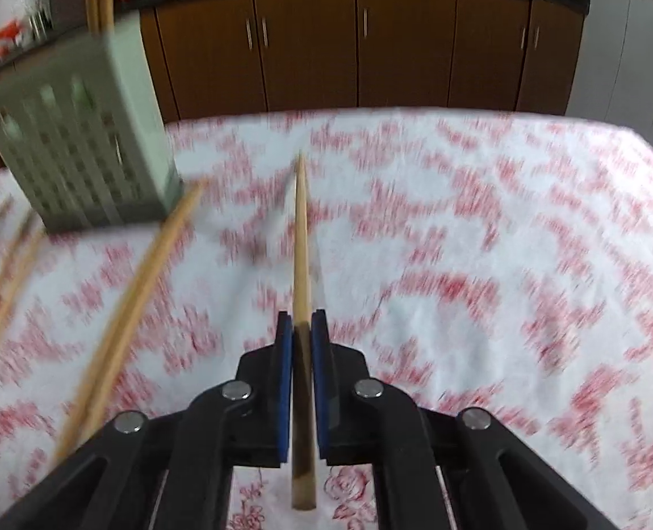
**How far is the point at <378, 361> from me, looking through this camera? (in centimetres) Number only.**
16.4

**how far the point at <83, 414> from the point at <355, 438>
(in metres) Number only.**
0.150

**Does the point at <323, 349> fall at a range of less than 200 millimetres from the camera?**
yes

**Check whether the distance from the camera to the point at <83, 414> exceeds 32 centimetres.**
no

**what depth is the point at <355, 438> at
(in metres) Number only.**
0.072

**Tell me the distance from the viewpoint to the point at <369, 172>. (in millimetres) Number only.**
270

